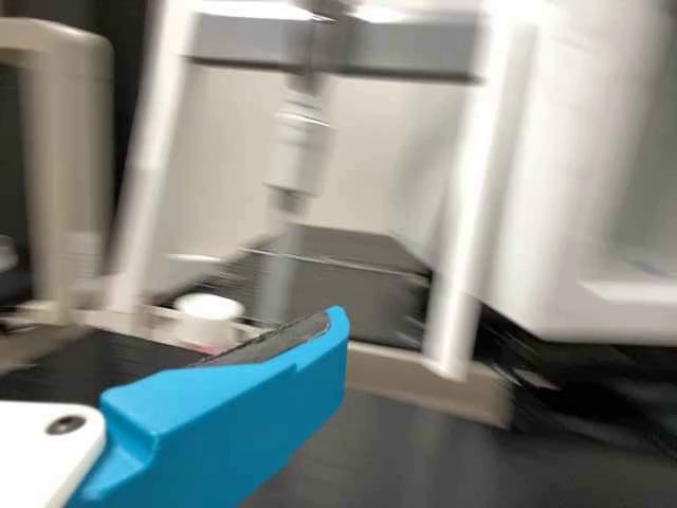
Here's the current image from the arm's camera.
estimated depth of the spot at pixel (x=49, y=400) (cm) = 29.7
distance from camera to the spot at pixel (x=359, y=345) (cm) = 40.5
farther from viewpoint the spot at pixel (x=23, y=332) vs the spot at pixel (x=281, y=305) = spot at pixel (x=281, y=305)
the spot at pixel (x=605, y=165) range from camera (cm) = 29.1
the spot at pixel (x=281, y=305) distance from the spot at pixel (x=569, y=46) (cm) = 33.2
